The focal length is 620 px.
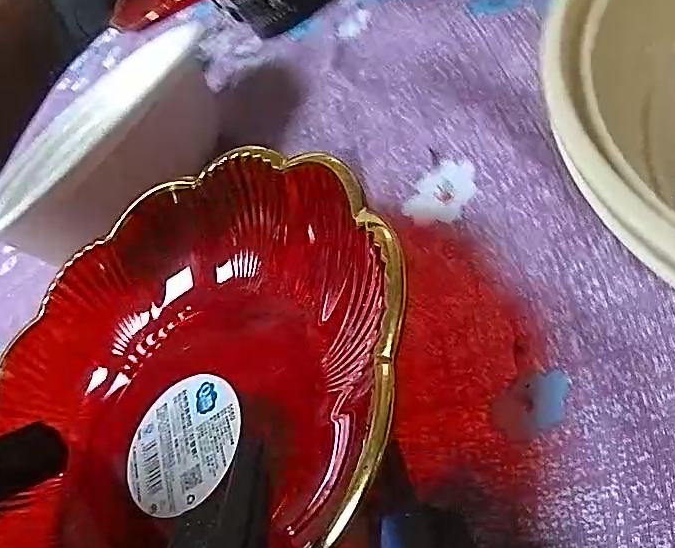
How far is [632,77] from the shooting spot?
12.8 centimetres

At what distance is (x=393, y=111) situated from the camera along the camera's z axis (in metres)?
0.219

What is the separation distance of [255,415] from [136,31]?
49.4 cm

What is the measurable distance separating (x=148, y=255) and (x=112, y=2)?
4.839 feet

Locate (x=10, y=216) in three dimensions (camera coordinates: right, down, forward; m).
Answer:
(-0.125, -0.023, 0.212)

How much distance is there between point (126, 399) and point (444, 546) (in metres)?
0.124

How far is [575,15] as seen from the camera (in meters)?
0.123

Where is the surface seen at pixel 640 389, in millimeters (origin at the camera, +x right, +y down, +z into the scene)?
(64, 24, 116)

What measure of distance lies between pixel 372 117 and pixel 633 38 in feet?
0.367

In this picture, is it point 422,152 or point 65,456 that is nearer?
point 65,456

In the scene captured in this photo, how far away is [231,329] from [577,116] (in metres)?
0.111

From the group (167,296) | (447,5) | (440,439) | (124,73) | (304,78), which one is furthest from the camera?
(124,73)

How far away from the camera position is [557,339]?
134 mm

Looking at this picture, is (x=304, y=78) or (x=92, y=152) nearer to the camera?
(x=92, y=152)

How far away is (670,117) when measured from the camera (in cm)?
13.4

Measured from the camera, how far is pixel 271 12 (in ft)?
1.056

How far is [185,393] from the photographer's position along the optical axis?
0.167m

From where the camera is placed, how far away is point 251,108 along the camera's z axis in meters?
0.289

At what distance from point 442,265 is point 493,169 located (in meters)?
0.035

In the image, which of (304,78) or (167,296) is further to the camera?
(304,78)

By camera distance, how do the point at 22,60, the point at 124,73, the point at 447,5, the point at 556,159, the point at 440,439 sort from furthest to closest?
the point at 22,60, the point at 124,73, the point at 447,5, the point at 556,159, the point at 440,439

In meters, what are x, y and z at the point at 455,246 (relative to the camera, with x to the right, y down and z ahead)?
(0.032, -0.008, 0.166)

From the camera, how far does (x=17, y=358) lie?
189 mm
